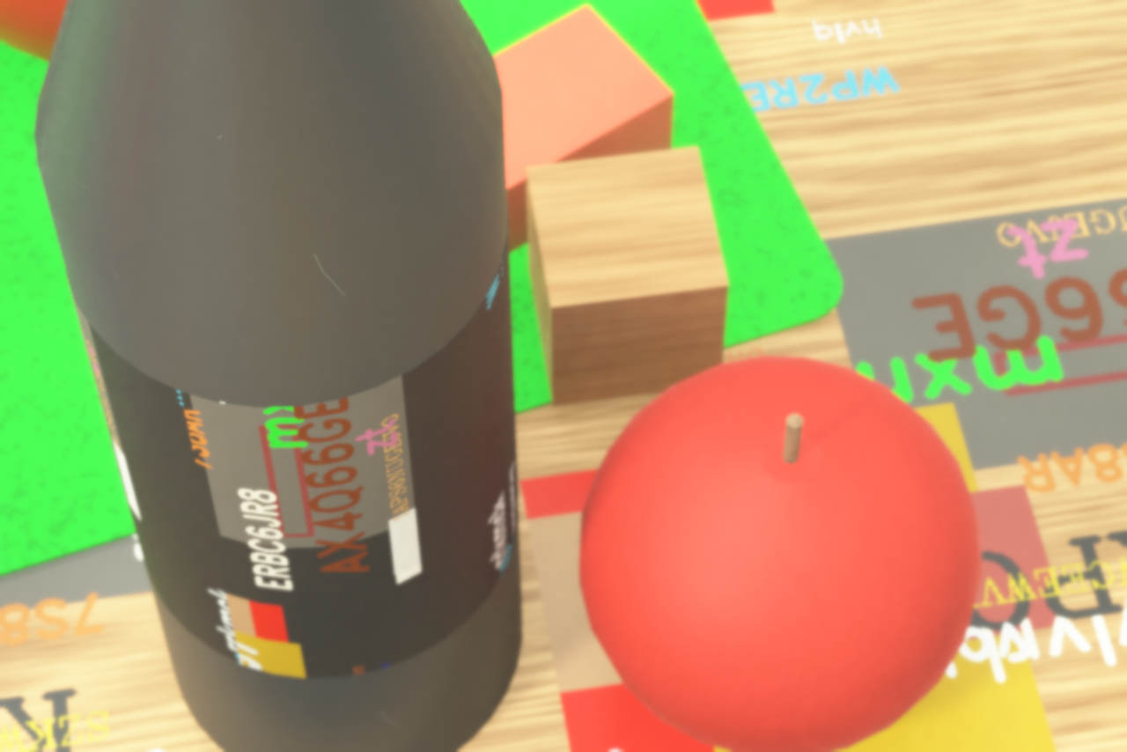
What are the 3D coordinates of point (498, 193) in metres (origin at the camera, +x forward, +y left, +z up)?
(0.350, 0.008, 0.024)

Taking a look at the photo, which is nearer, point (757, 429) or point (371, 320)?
point (371, 320)

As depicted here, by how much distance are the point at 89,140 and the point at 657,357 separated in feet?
0.557

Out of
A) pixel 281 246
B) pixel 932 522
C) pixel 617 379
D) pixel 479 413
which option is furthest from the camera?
pixel 617 379

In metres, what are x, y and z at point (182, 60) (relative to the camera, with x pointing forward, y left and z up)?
(0.311, 0.044, 0.036)

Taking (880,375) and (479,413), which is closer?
(479,413)

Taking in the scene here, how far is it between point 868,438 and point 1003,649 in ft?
0.210

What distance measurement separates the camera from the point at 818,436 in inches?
16.23

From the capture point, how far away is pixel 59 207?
1.106ft

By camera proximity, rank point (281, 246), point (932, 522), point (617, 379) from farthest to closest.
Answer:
1. point (617, 379)
2. point (932, 522)
3. point (281, 246)

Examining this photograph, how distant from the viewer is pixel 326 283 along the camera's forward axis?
32.9 centimetres

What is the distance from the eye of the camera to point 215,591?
396 mm

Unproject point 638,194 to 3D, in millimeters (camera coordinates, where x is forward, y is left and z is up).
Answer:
(473, -13, 32)

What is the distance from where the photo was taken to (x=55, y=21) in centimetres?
48.9

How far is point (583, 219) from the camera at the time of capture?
470 mm

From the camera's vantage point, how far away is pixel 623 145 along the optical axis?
19.76 inches

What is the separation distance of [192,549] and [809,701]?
0.315 ft

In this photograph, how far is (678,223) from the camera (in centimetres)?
46.9

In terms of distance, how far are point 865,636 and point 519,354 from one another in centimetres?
10.9

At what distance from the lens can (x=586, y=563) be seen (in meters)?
0.426

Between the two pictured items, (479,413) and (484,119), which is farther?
(479,413)

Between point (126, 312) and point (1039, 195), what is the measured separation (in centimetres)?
22.6

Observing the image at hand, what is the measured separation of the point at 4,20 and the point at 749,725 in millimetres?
193
